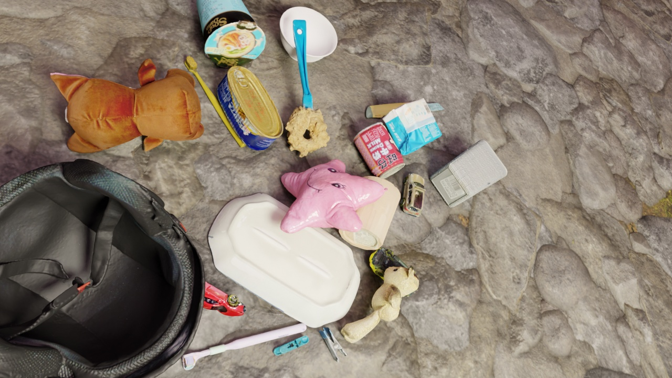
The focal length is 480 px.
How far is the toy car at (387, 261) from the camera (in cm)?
84.7
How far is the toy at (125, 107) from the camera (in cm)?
72.3
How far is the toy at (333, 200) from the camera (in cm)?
79.9
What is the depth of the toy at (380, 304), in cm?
78.1
